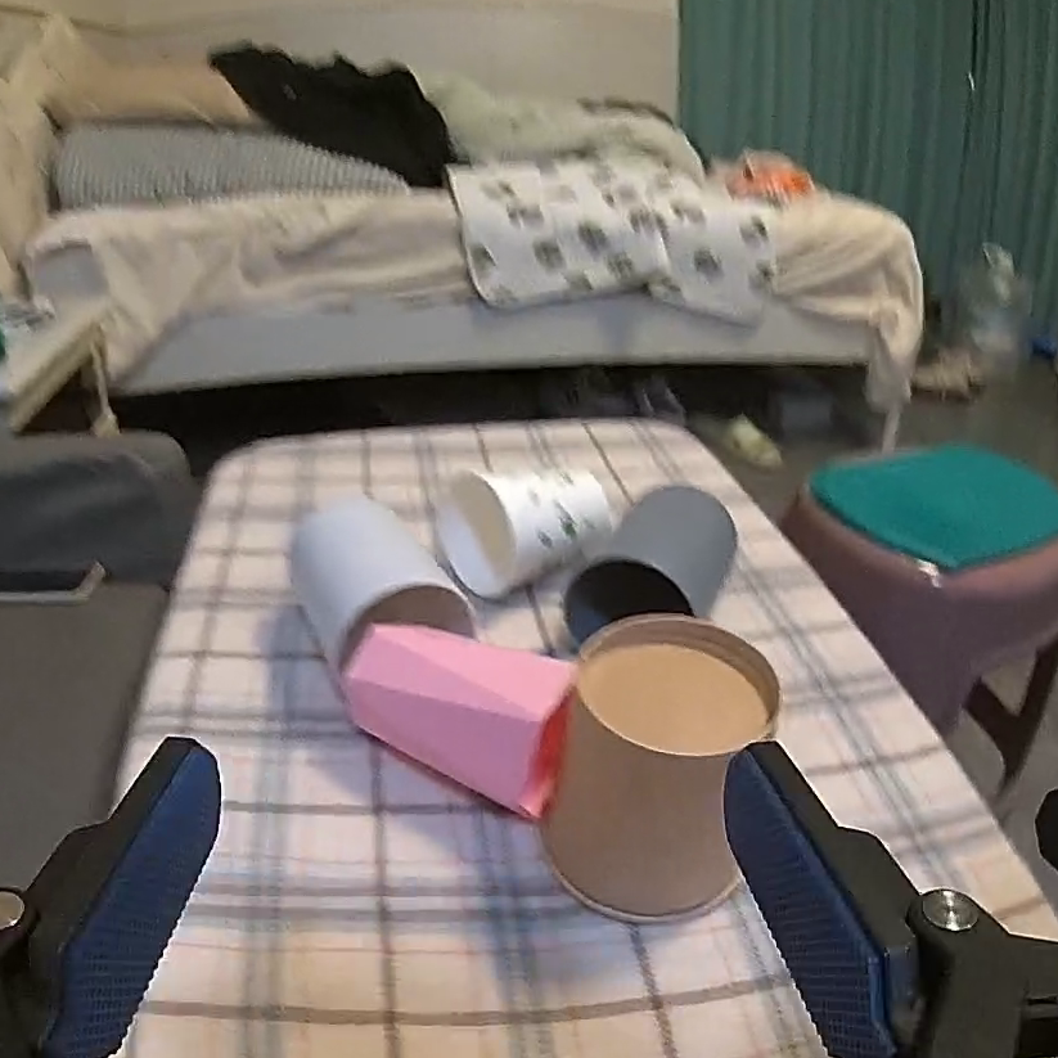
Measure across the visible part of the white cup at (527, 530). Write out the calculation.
True size ≈ 6.1 cm
Edge pixels: (498, 473), (547, 570)
Apparent size = √((547 − 498)² + (570 − 473)²) = 109 px
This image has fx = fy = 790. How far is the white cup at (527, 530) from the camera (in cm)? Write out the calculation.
Depth = focal length × true size ÷ apparent size = 790 × 6.1 ÷ 109 = 44.2 cm
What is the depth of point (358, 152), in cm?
154.3
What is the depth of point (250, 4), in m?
2.31
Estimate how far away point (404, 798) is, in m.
0.33
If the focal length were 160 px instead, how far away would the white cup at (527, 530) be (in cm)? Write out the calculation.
Depth = focal length × true size ÷ apparent size = 160 × 6.1 ÷ 109 = 9.0 cm
